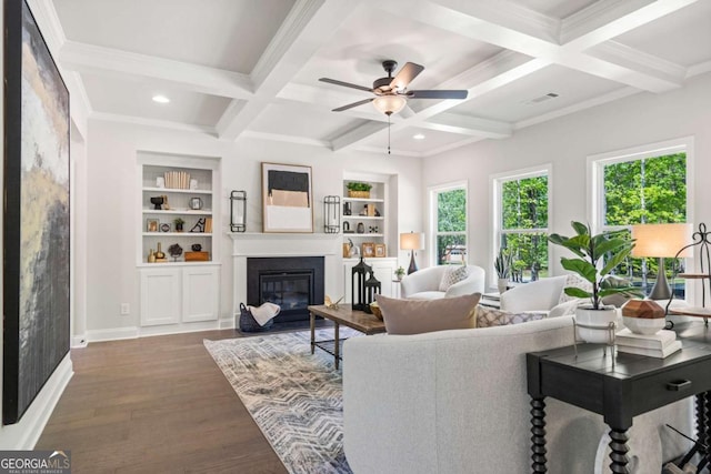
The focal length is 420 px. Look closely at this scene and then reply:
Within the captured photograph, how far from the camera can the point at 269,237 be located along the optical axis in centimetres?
600

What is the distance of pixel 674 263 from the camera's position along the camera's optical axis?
3.96 m

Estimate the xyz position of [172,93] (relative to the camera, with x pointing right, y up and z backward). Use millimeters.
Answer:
(-1934, 1517, -4406)

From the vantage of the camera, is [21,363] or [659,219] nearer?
[21,363]

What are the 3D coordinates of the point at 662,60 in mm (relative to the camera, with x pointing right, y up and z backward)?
(2632, 1513, -3566)

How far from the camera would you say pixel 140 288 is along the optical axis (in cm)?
532

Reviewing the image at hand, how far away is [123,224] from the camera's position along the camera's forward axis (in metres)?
5.22

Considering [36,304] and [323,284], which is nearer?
[36,304]

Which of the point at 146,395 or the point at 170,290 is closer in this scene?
the point at 146,395

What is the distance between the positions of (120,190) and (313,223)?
2633mm

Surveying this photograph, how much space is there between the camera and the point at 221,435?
2.57 m

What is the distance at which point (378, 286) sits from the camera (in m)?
4.04

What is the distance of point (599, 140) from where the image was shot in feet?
15.0

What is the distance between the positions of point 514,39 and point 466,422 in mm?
2518

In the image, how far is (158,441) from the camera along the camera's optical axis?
251cm

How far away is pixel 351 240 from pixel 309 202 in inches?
51.8

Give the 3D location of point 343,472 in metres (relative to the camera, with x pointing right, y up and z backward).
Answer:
(-0.06, -1.21, -2.14)

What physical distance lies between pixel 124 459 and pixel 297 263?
159 inches

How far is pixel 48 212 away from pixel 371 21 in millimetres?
2496

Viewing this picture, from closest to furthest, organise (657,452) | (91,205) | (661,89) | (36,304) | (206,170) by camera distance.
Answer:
(657,452) < (36,304) < (661,89) < (91,205) < (206,170)

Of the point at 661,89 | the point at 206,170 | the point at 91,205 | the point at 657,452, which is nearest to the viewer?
the point at 657,452

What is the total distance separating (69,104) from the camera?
3.52 meters

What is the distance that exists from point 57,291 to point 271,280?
129 inches
